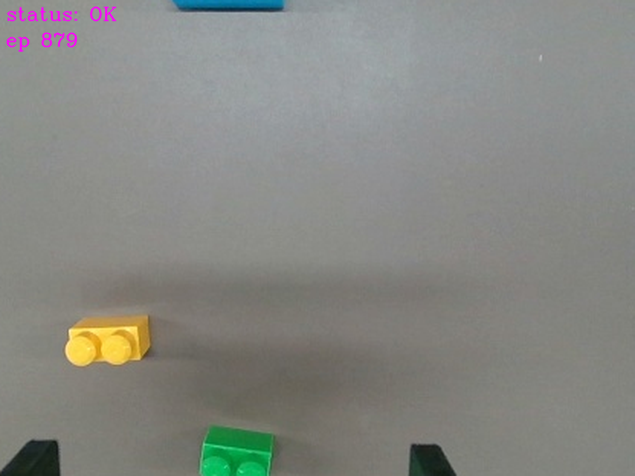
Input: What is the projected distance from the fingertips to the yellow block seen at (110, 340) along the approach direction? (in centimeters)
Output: 33.4
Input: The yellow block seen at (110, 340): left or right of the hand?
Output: left
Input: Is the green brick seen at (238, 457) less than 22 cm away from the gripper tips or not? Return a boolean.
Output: false
